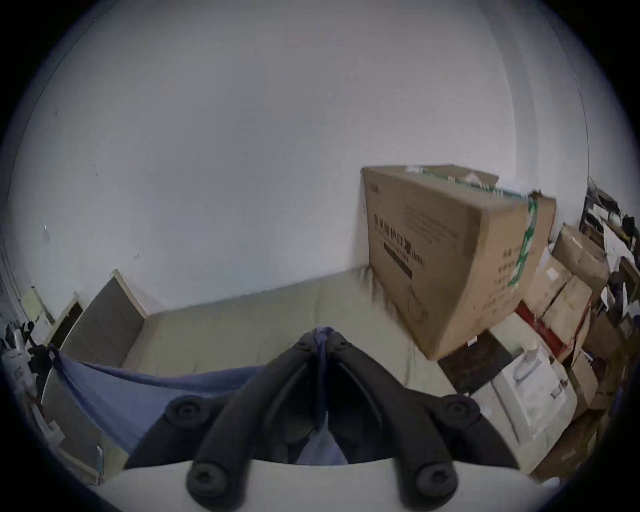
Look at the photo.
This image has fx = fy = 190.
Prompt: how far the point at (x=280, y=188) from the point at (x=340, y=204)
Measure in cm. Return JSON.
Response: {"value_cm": 26.8}

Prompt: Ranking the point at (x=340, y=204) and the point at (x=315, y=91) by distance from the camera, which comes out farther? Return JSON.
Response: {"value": "point at (x=340, y=204)"}

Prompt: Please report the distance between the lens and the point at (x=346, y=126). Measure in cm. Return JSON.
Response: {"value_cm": 64.0}

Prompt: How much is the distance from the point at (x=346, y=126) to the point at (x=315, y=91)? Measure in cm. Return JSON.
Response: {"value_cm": 19.3}

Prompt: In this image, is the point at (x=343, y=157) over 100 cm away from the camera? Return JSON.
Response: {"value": false}

